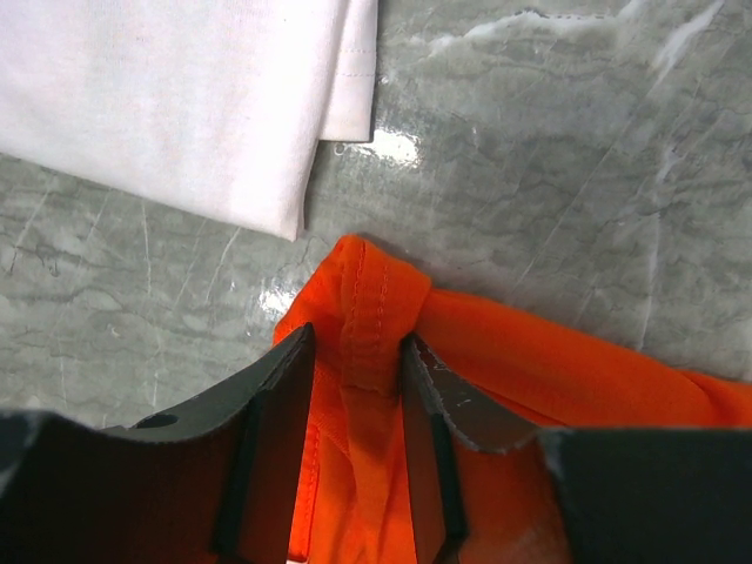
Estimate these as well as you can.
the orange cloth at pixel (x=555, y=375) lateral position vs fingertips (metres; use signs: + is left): -0.062
